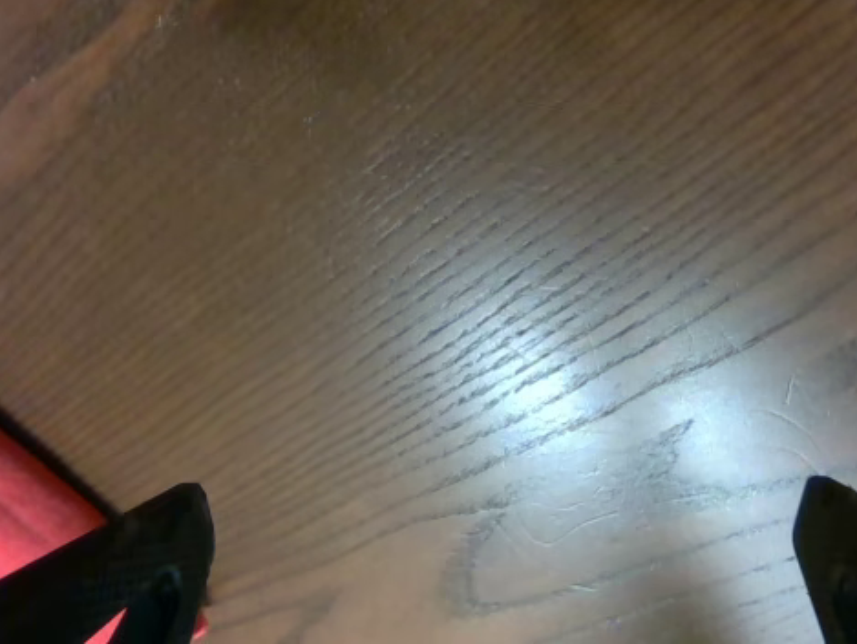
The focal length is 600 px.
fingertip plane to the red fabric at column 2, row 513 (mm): 96
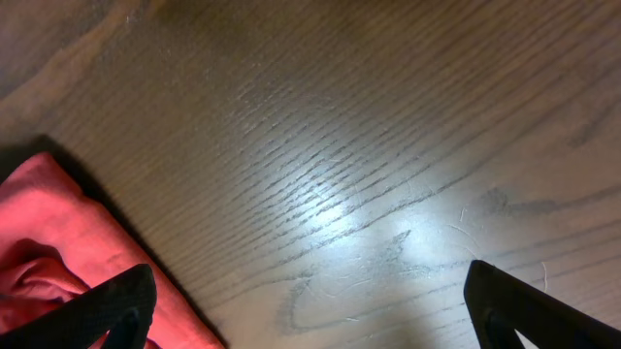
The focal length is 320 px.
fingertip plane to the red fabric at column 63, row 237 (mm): 99
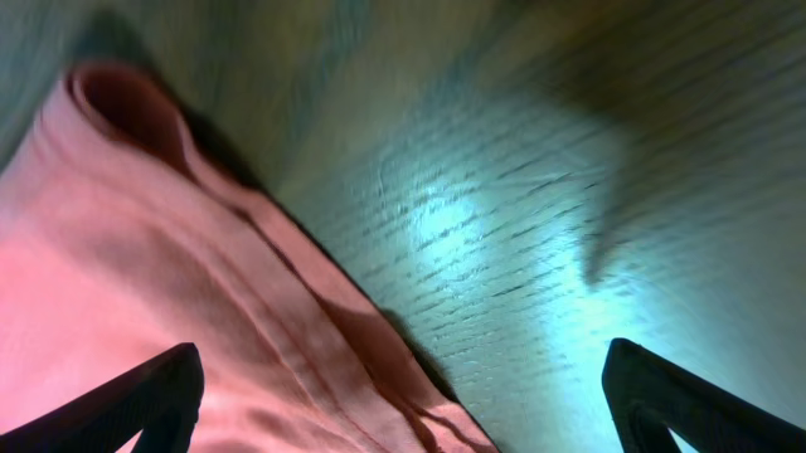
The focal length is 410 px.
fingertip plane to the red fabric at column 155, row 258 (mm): 41
